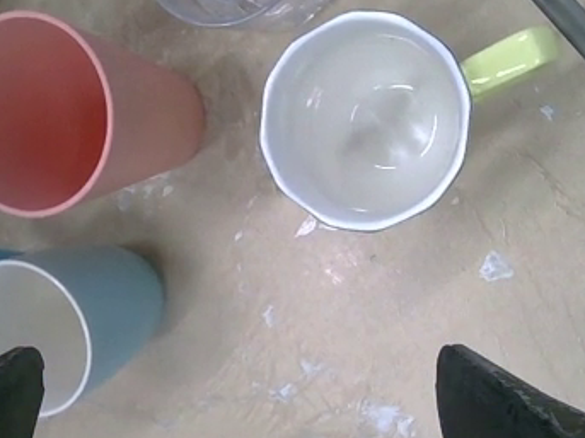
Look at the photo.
**Question:** Which side of the frame, right or left, is free of the blue mug at column 82, row 305?
**Answer:** right

**Question:** If the photo is rotated 180 degrees, on which side of the yellow-green mug at column 365, row 97 does the blue mug at column 82, row 305 appear, right or left?
**Answer:** right

**Question:** Which side of the yellow-green mug at column 365, row 97 do I put my fingers on to slide it farther from the gripper, left or right, in the camera view?
**Answer:** left

